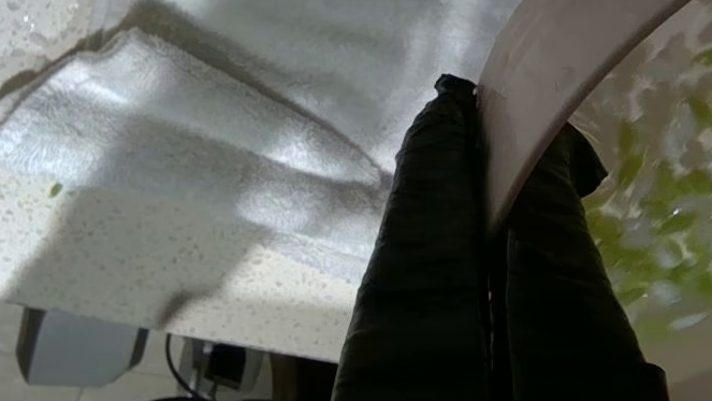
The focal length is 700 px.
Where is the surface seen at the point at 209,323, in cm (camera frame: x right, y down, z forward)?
(-8.3, 6.9, 41.5)

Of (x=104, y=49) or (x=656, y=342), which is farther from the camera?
(x=104, y=49)

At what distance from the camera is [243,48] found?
0.325 meters

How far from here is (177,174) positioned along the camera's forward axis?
328 millimetres

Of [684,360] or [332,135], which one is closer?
[684,360]

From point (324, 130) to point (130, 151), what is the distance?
0.297ft

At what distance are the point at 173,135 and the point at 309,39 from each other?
77 mm

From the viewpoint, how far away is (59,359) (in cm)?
120.1

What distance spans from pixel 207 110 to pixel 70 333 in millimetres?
973

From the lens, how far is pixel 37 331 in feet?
3.859

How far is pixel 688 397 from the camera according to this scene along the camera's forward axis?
174 millimetres

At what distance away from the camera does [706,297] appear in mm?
173

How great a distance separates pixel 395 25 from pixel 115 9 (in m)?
0.126

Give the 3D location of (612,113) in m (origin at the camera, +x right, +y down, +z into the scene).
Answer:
(0.058, -0.020, 0.153)

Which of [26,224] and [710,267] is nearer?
[710,267]

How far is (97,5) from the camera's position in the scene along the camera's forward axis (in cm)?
30.2

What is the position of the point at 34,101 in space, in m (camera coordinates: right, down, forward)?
(-0.131, -0.041, 0.295)

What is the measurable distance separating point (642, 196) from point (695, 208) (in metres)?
0.014

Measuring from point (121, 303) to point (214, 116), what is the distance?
13.4 centimetres

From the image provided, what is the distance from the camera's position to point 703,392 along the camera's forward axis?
17.3 centimetres

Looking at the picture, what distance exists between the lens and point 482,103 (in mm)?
129
